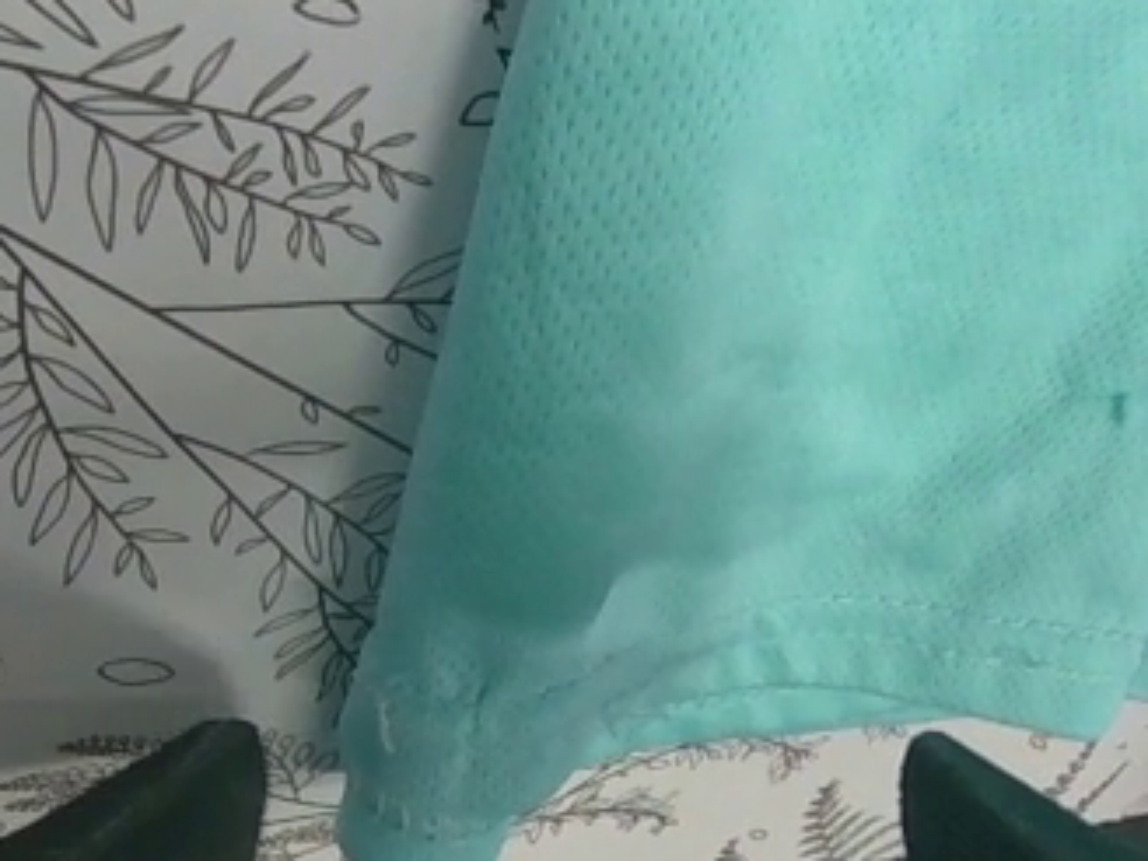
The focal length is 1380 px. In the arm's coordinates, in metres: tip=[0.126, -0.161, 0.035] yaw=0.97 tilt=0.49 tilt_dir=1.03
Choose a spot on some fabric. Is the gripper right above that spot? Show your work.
Fabric: pixel (1072, 232)
Going straight down, the gripper lands at: (551, 725)
Offset right in the image ≈ 0.071 m
Offset up in the image ≈ 0.036 m
Image right, in the arm's axes = (cos(yaw), sin(yaw)) = (cos(0.97), sin(0.97)) = (0.565, 0.825)
Image up, in the arm's axes = (-sin(yaw), cos(yaw)) = (-0.825, 0.565)
Move = offset right · image right + offset up · image up = 0.071 · (0.565, 0.825) + 0.036 · (-0.825, 0.565) = (0.010, 0.079) m
New position = tip + move = (0.126, -0.161) + (0.010, 0.079) = (0.136, -0.082) m
Distance to move = √(0.010² + 0.079²) = 0.080 m
Lined up (within 0.02 m)? 0.080 ≥ 0.02, so no
